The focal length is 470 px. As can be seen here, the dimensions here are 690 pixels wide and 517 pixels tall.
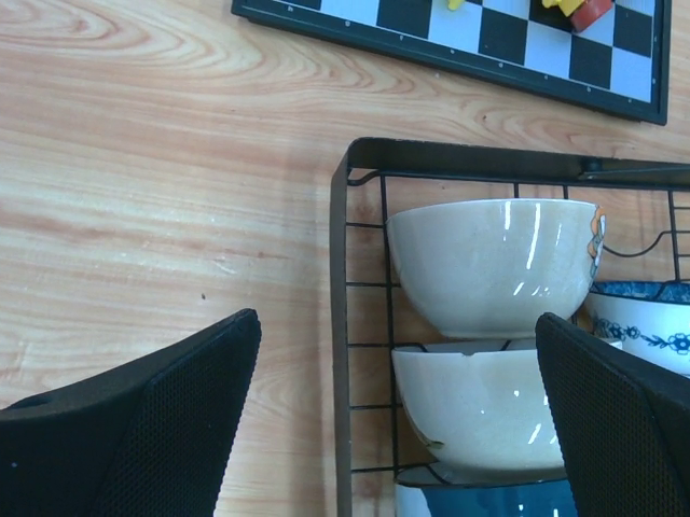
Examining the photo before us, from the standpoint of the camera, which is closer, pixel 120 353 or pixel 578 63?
pixel 120 353

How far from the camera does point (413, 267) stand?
0.753 ft

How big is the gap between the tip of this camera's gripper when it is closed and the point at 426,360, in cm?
6.4

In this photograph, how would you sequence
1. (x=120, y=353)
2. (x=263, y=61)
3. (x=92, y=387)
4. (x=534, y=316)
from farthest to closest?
(x=263, y=61), (x=120, y=353), (x=534, y=316), (x=92, y=387)

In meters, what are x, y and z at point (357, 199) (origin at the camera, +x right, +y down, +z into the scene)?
(0.009, -0.038, 0.306)

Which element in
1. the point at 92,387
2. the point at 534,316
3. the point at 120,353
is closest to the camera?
the point at 92,387

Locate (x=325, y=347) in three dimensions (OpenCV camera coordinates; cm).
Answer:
(-1.2, 5.5, 29.2)

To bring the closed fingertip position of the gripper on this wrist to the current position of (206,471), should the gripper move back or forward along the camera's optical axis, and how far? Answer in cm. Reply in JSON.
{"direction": "back", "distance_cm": 3.3}

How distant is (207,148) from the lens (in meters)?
0.296

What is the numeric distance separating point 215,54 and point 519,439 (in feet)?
0.921

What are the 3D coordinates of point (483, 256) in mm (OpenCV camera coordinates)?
(63, -1, 205)

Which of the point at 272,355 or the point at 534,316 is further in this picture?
the point at 272,355

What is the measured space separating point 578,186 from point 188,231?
0.895ft

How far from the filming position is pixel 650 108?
327 mm

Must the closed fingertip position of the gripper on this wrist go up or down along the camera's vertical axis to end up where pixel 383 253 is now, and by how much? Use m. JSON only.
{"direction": "up", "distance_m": 0.023}

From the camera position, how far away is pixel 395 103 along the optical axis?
1.041 ft

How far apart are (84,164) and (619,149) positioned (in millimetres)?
368

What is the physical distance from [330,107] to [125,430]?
0.263 m

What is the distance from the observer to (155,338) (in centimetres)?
27.9

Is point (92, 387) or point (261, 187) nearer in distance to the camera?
point (92, 387)

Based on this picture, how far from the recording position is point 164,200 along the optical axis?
0.288 metres

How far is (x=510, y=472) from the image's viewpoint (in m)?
0.194

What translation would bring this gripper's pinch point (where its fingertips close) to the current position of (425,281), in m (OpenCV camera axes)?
(0.023, -0.009, 0.076)

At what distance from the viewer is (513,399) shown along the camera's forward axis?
18.8 centimetres

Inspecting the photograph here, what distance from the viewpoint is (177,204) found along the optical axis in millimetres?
289

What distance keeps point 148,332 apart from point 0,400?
0.256 ft

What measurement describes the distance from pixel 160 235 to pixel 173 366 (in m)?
0.203
